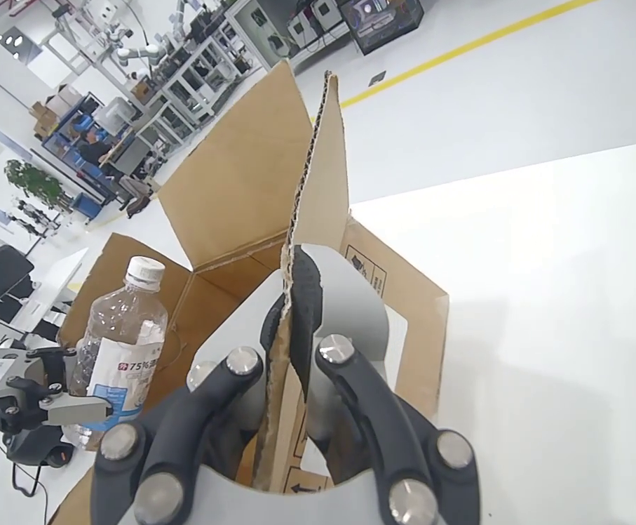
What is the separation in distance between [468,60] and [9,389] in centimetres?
219.9

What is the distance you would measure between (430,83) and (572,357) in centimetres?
194.1

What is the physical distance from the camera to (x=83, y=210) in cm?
553.8

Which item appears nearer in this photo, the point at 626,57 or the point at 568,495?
the point at 568,495

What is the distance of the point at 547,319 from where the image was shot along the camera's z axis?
33.3 cm

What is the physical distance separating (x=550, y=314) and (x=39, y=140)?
272.93 inches

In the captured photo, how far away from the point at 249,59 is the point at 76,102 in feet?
9.358

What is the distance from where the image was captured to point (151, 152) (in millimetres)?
4797

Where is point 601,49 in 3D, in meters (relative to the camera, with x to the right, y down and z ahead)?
(1.127, -0.844, 1.296)

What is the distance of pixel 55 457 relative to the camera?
1.748m

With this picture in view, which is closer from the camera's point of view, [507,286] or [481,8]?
[507,286]

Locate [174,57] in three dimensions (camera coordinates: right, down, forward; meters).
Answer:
(-1.887, -2.699, 4.286)

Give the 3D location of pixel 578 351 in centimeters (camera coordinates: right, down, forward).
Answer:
(23.6, 7.9, 30.3)

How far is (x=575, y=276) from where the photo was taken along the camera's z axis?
340 millimetres

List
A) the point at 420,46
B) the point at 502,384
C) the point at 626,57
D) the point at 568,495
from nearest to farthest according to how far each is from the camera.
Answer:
the point at 568,495 < the point at 502,384 < the point at 626,57 < the point at 420,46

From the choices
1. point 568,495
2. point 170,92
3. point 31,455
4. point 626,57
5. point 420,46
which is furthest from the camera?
point 170,92

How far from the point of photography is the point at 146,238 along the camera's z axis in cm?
328.8

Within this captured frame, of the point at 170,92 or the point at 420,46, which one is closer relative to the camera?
the point at 420,46

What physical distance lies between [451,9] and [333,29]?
3.489 ft

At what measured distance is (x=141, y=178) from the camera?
14.946ft

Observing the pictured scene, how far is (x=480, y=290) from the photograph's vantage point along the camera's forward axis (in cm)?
39.1

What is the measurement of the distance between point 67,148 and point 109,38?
73.76 inches

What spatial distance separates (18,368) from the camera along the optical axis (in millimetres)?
272
